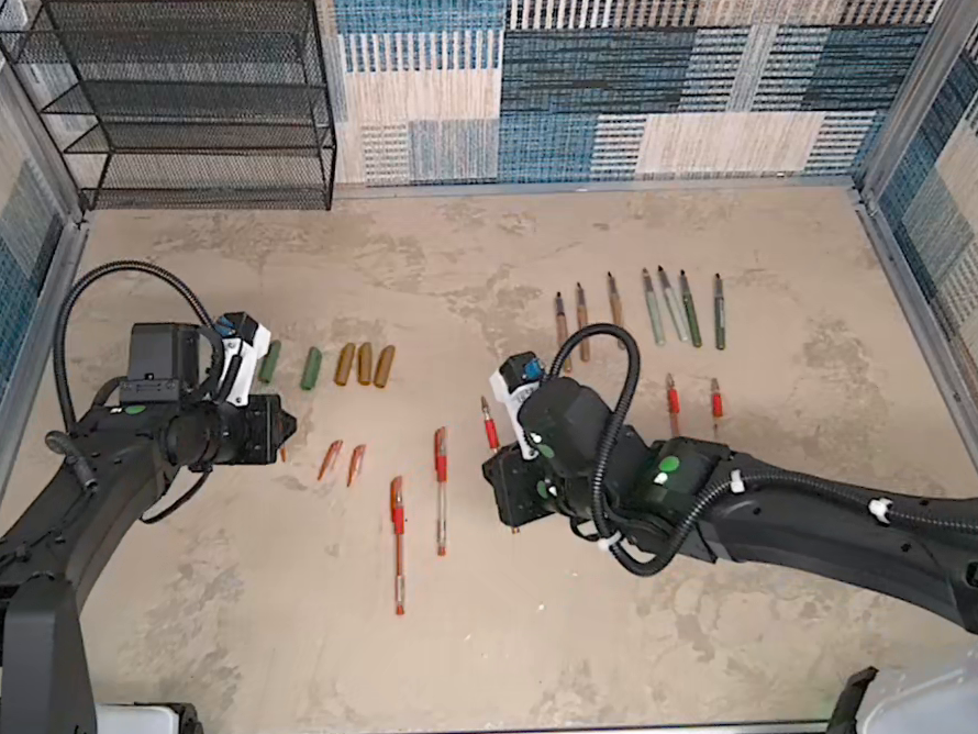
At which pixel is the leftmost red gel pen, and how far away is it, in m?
(399, 514), 0.910 m
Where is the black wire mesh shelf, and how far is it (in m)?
(165, 85), 1.112 m
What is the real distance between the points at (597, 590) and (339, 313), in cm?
46.4
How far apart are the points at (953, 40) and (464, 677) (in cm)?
95.9
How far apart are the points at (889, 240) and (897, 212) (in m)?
0.041
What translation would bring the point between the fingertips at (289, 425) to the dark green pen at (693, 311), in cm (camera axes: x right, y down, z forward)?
49.0, -11.4, 18.5
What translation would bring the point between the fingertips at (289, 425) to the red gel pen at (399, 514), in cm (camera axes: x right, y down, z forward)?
11.7, 10.0, 1.3
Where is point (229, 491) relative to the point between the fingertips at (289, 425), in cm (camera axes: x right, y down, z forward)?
-7.6, 8.3, 4.5
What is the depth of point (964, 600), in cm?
46.3
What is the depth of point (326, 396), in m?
1.020
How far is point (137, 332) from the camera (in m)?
0.710
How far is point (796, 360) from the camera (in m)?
1.033
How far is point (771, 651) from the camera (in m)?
0.834
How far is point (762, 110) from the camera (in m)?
1.180
